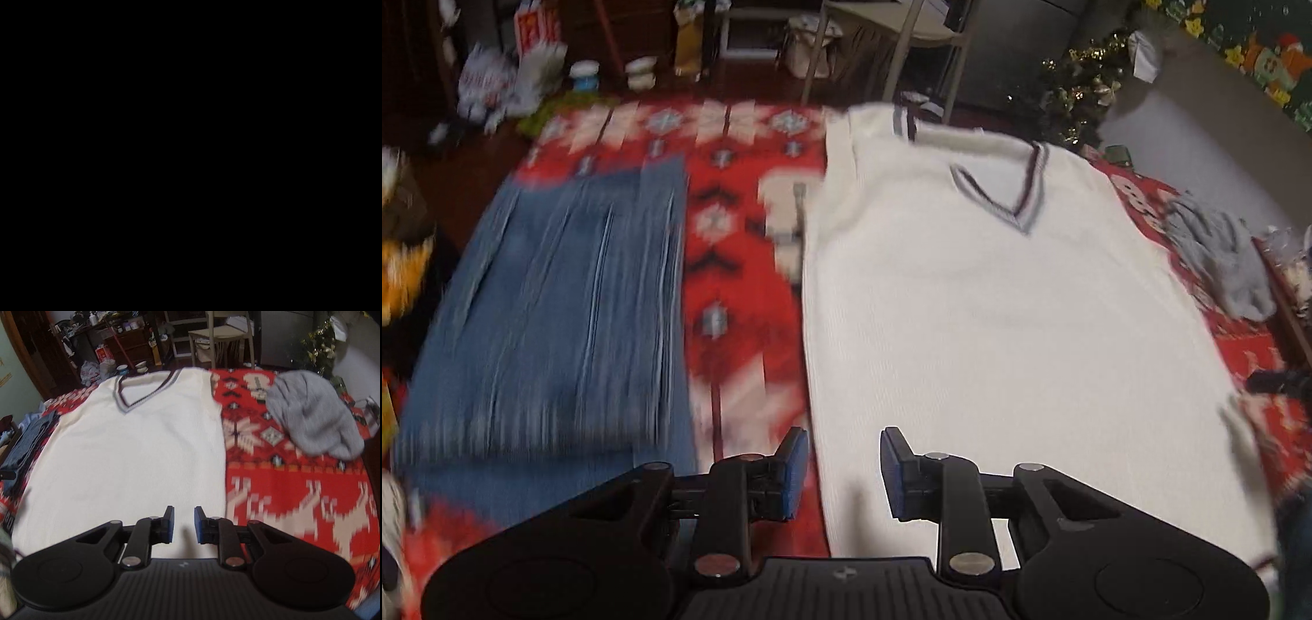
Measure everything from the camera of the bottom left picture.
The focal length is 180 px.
**Which one's nearer, the spot at pixel column 262, row 358 or the crumpled grey knit garment at column 314, row 413?**
crumpled grey knit garment at column 314, row 413

**Which is nearer to us in this shot, the white knit vest at column 133, row 444 or the red patterned blanket at column 285, row 492?**
red patterned blanket

**Distance of the spot at pixel column 182, row 521 from the lens? Answer in mm. Number only.**
202

**In the actual world, the red patterned blanket at column 285, row 492 is how far from the white knit vest at column 133, row 444? Answer in mm. Number only.**
252

**How far back from the lens is the spot at pixel column 255, row 502? Answer in mm. Number only.**
209

